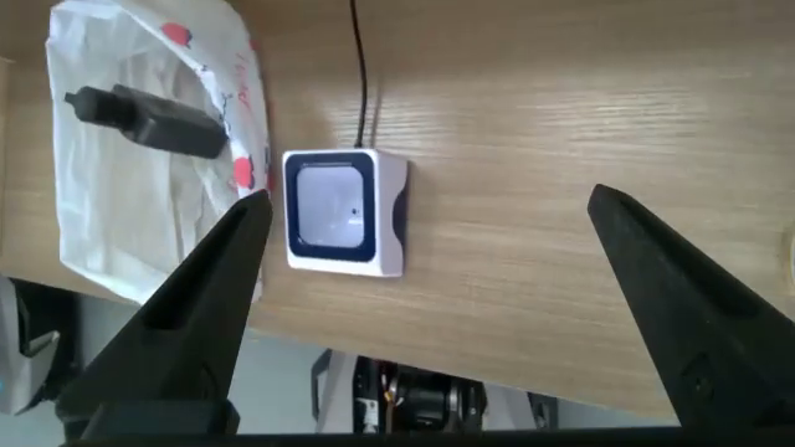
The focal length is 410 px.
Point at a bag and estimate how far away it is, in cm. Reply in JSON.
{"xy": [144, 198], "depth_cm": 47.4}
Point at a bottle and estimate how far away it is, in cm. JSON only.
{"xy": [164, 124], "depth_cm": 39.7}
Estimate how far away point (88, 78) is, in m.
0.420
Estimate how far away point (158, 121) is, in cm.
39.0
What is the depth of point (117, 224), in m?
0.460
